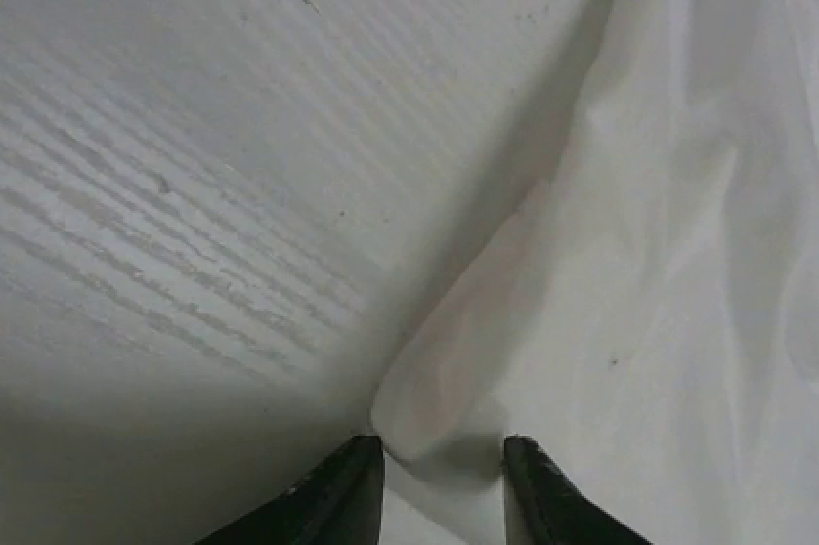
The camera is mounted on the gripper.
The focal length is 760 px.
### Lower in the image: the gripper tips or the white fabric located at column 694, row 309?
The gripper tips are lower in the image.

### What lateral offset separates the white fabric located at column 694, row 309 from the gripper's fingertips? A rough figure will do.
It comes to 78 millimeters right.

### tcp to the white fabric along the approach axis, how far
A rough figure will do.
Something like 83 millimeters.

